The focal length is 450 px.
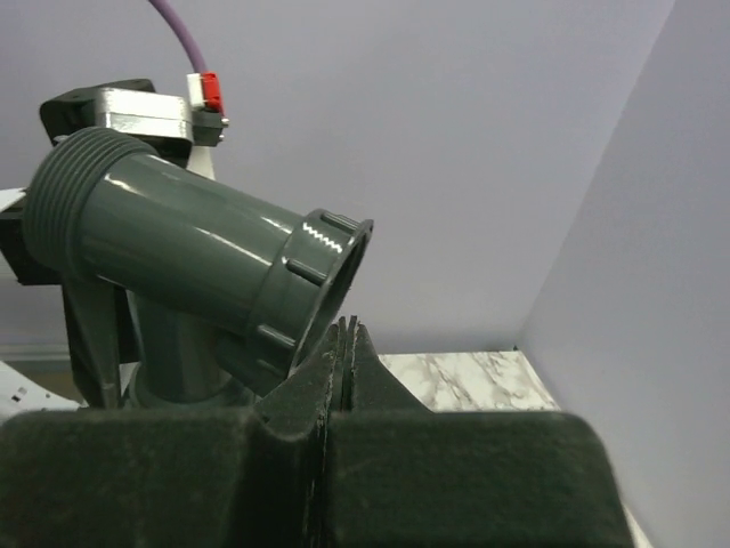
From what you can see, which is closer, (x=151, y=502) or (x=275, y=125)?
(x=151, y=502)

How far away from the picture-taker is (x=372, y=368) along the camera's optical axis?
0.339 ft

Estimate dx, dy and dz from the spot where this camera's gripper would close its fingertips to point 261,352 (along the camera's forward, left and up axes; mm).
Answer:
(-5, 28, -5)

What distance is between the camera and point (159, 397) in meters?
0.201

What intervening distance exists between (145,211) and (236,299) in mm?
42

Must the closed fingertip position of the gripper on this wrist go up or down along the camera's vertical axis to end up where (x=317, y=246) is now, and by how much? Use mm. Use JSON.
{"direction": "up", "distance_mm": 29}

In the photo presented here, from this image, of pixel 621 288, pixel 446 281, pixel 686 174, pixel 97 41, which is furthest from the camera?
pixel 446 281

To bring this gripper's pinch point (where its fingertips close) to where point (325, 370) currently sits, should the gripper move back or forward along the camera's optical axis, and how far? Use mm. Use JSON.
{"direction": "back", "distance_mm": 48}

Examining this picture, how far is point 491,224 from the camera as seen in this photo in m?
0.812

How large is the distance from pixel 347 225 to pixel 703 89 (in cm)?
70.8

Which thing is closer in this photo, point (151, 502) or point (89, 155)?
point (151, 502)

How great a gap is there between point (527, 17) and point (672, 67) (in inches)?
9.53

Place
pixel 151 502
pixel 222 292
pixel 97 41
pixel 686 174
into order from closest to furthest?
pixel 151 502, pixel 222 292, pixel 97 41, pixel 686 174

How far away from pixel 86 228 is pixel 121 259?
0.049ft

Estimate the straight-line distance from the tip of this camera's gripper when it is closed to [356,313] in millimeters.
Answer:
718

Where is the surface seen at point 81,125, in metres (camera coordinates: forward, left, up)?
(0.265, 0.171, 0.090)

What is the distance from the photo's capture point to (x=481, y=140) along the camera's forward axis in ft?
2.336

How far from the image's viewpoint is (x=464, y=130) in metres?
0.696

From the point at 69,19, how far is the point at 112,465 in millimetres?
657

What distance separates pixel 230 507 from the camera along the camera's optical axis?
0.034m

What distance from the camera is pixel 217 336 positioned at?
185 millimetres

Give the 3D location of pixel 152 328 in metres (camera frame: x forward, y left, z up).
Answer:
(0.179, 0.087, -0.021)

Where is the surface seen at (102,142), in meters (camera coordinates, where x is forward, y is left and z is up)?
(0.152, 0.091, 0.046)

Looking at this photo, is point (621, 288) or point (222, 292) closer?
point (222, 292)

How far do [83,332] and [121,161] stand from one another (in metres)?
0.107

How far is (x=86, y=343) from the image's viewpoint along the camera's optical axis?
0.711 ft

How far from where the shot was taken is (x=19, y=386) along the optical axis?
467mm
